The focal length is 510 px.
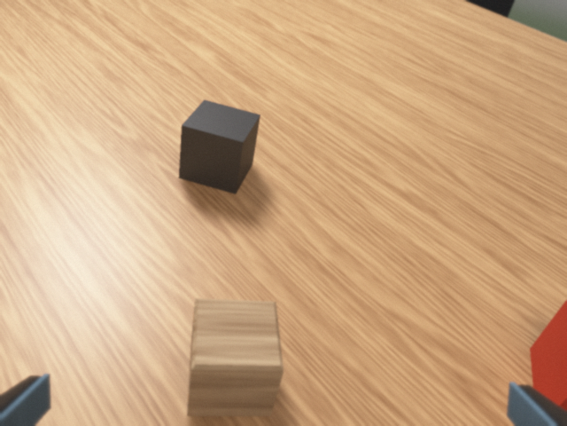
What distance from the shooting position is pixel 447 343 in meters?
0.264

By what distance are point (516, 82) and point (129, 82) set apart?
0.432 meters

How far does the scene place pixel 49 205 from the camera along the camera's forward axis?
29.4 cm

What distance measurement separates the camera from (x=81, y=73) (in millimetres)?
428

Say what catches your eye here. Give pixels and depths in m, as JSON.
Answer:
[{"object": "cube", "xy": [234, 358], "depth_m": 0.194}]

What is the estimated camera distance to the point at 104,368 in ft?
0.721

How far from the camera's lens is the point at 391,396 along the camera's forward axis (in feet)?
0.766

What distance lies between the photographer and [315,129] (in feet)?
1.381

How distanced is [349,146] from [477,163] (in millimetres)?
108

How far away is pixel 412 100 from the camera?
500 millimetres

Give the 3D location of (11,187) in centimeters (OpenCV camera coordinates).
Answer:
(-16.0, -1.5, 30.1)

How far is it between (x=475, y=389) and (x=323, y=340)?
7.5 centimetres

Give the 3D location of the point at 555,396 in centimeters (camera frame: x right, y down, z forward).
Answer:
(12.0, 8.0, 22.5)

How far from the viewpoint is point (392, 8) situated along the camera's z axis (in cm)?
75.2

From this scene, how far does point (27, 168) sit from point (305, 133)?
0.203 metres

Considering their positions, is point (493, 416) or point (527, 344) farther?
point (527, 344)

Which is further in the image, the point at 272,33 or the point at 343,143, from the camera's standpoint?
the point at 272,33

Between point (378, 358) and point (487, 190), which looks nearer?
point (378, 358)
